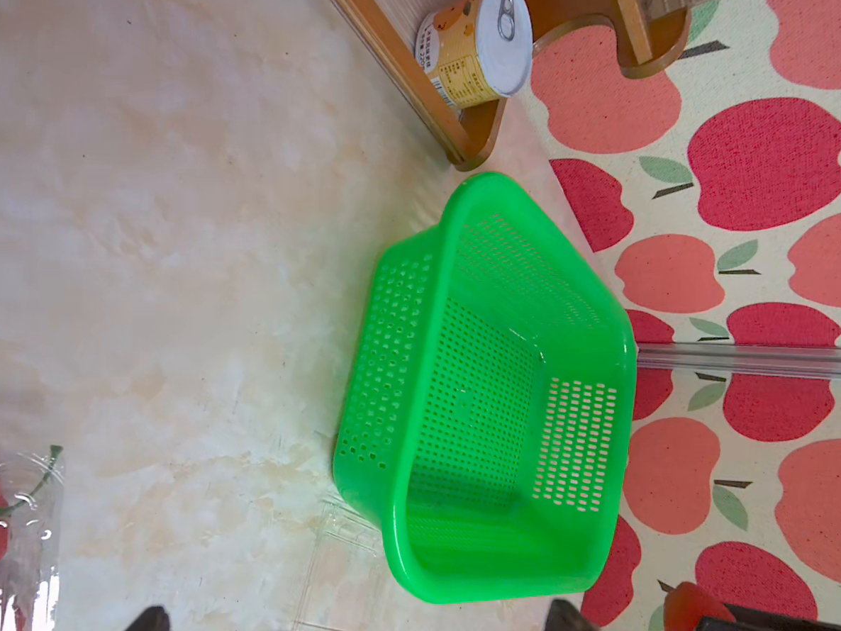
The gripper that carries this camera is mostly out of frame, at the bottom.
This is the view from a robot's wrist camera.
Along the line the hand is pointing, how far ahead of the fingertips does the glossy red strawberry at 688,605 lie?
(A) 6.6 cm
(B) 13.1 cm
(B)
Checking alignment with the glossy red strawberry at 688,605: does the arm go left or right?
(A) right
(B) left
(A)
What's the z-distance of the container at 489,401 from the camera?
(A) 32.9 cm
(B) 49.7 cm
(B)
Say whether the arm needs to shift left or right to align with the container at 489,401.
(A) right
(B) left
(A)
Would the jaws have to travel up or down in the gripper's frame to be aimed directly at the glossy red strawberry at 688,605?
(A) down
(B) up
(A)
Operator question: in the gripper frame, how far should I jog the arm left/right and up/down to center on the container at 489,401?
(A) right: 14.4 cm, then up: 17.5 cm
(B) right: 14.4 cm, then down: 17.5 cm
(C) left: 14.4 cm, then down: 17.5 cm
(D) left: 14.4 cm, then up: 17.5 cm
(B)
